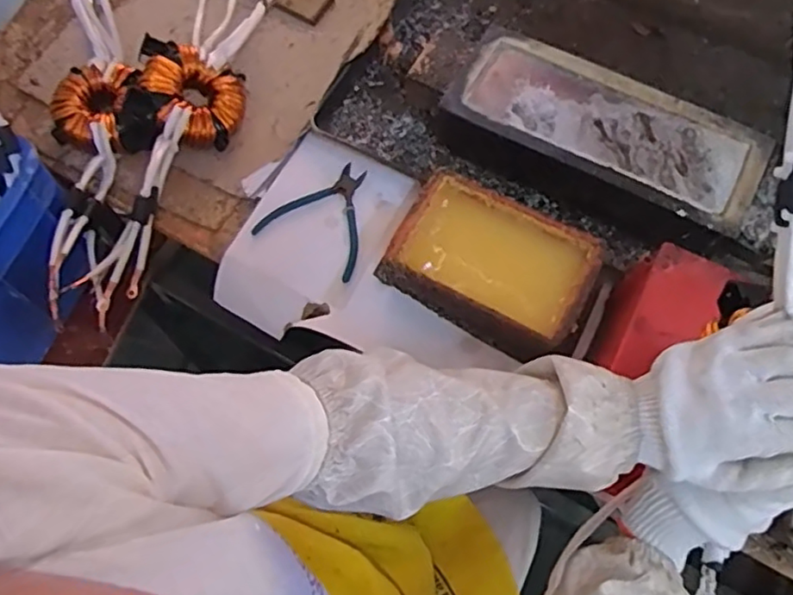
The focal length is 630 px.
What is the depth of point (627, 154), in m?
0.681
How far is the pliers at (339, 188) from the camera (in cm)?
73.8
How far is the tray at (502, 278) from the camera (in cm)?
67.7
